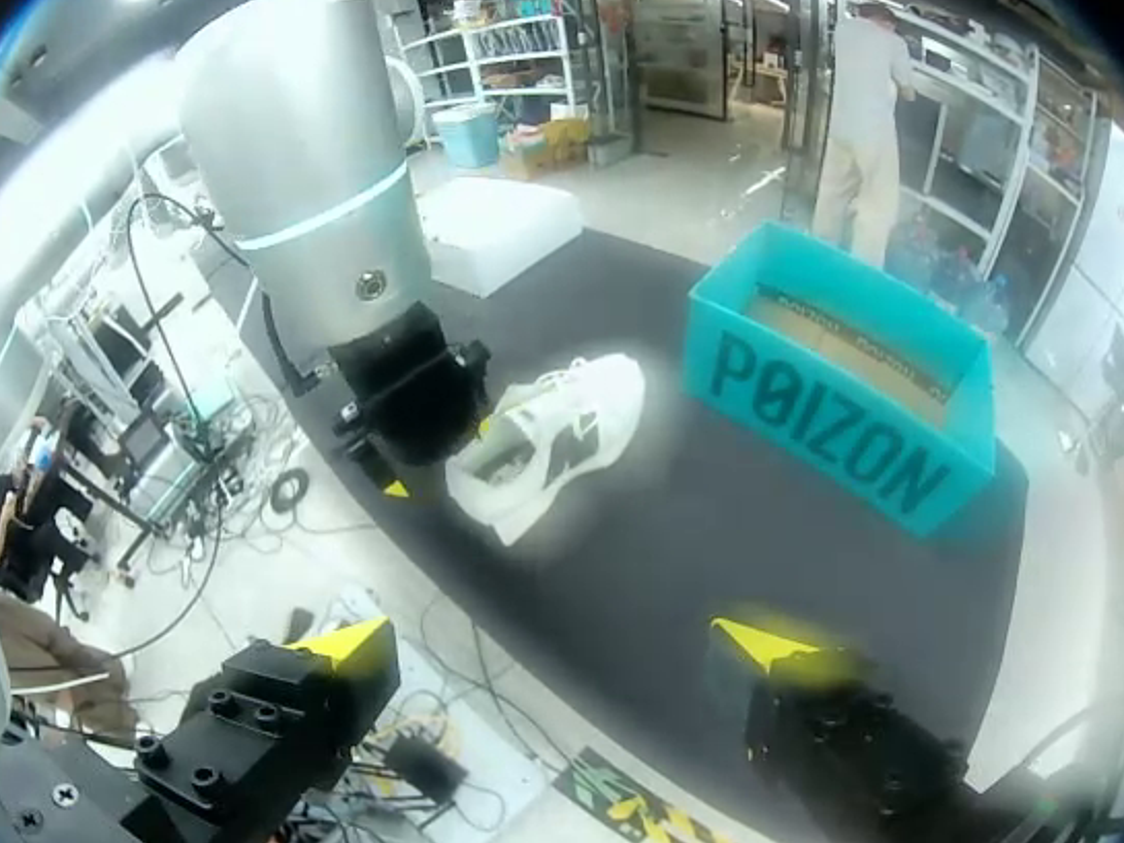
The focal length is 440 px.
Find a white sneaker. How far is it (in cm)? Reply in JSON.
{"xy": [564, 427], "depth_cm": 44.9}
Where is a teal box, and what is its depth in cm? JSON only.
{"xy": [904, 462], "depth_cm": 36.5}
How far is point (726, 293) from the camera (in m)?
0.54
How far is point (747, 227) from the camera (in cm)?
221.3
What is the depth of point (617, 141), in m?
2.85
